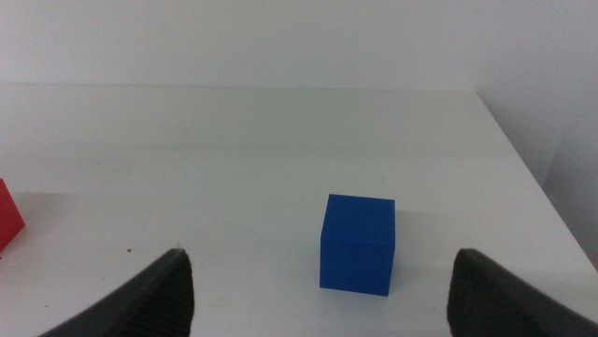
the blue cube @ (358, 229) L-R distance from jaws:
3.3cm right
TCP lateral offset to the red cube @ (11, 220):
24.6cm left
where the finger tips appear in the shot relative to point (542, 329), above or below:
above
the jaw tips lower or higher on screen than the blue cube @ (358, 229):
lower
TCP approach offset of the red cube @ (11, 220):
21.3cm
